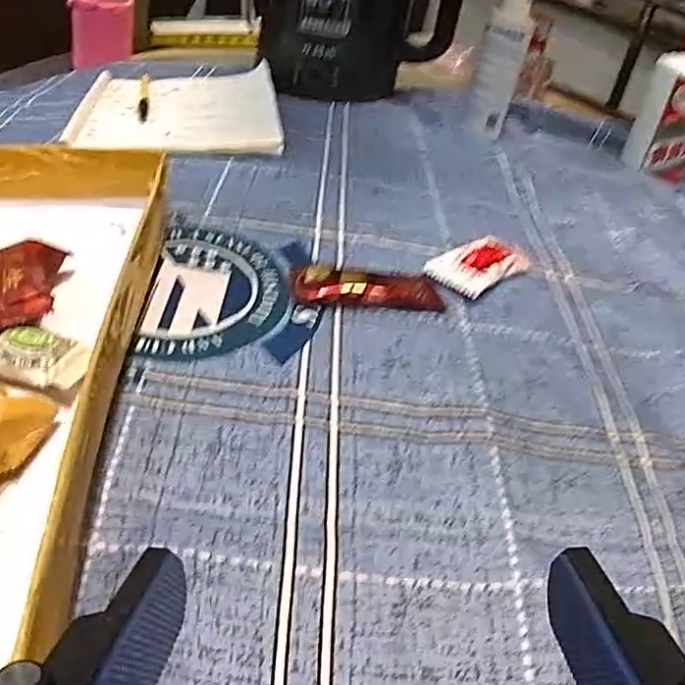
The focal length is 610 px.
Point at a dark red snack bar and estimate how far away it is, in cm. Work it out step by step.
Location: (366, 290)
Edges: (291, 284), (438, 291)
Apparent span = √((438 − 291)² + (291 − 284)²) = 147 px
True span ≈ 8.1 cm
Depth = focal length × true span / apparent span = 610 × 8.1 / 147 = 33.6 cm
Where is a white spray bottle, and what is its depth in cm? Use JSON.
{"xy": [503, 57], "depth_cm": 48.2}
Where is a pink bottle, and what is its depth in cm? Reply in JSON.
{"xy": [101, 12], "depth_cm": 55.9}
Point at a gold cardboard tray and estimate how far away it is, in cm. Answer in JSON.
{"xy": [94, 383], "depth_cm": 19.2}
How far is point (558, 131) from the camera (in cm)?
58.6
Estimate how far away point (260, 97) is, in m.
0.47
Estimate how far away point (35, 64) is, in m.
0.65
